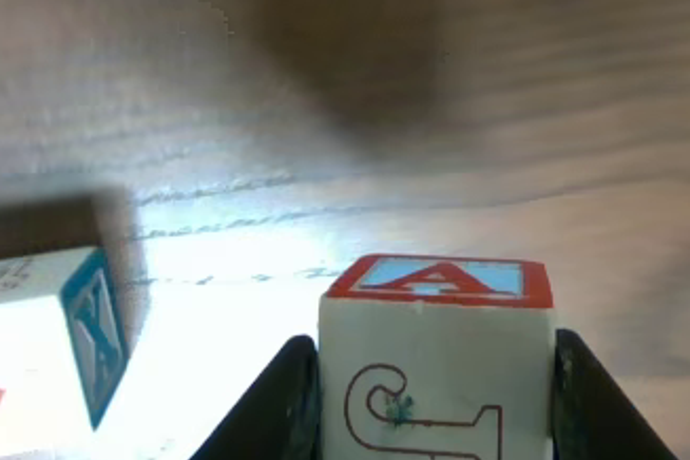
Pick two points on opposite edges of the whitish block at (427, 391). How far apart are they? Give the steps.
True size ≈ 2.7 cm
Edges: (323, 391), (547, 391)
Size in the image = 547 − 323 = 224 px
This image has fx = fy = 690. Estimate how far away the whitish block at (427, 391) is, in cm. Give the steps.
Distance from the camera = focal length × true size / size in the image = 690 × 2.7 / 224 = 8.3 cm
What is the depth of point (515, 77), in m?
0.162
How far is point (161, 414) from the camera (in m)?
0.162
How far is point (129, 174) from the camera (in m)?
0.151
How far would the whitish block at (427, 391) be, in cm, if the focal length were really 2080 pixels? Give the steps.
Distance from the camera = focal length × true size / size in the image = 2080 × 2.7 / 224 = 25.1 cm
